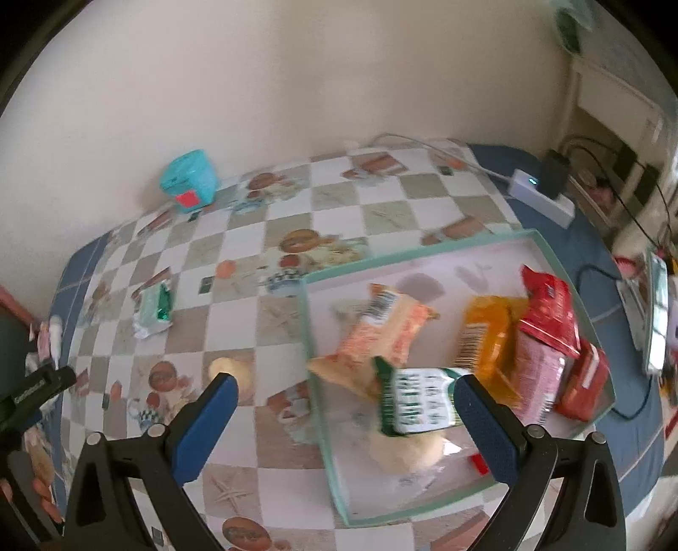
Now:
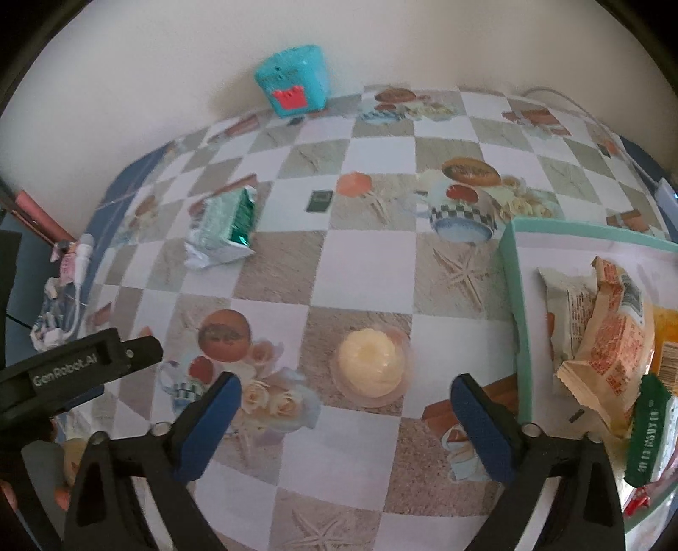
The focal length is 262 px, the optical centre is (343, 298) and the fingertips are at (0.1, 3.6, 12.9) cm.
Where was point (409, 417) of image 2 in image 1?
[259, 405]
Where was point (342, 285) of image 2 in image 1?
[218, 337]
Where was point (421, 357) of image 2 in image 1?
[262, 371]
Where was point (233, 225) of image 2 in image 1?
[159, 308]
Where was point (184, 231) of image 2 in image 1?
[130, 313]
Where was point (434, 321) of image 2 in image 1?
[267, 348]
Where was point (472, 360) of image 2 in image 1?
[292, 367]
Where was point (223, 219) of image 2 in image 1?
[153, 305]
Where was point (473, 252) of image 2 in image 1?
[292, 301]
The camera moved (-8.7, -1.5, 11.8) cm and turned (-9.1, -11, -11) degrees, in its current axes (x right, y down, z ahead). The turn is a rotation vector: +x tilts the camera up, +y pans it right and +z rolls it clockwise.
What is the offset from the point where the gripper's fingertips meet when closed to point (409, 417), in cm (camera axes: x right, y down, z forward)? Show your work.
Match in image 1: (259, 405)
Lens distortion: too large to triangulate
Estimated depth ~ 13.3 cm
Right of the camera ~ 3.7 cm
Down from the camera ~ 6.7 cm
From the fingertips = (right, down, depth) - fingertips = (3.7, 6.7, 13.3) - (0.1, 3.6, 12.9) = (3.6, 3.1, 0.4) cm
Is that point where the fingertips would close? no
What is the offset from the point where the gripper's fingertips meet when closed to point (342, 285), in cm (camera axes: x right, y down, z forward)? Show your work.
Match in image 1: (218, 337)
Lens distortion: too large to triangulate
Estimated depth ~ 17.4 cm
Right of the camera = (x - centre x) * depth / focal length = (342 - 343) * 17.4 / 262 = -0.1 cm
Down from the camera = (y - centre y) * depth / focal length = (285 - 298) * 17.4 / 262 = -0.9 cm
From the fingertips = (right, down, depth) - fingertips = (-0.1, -0.9, 17.4) - (0.1, 3.6, 12.9) = (-0.2, -4.5, 4.5) cm
Is that point where the fingertips would close? no
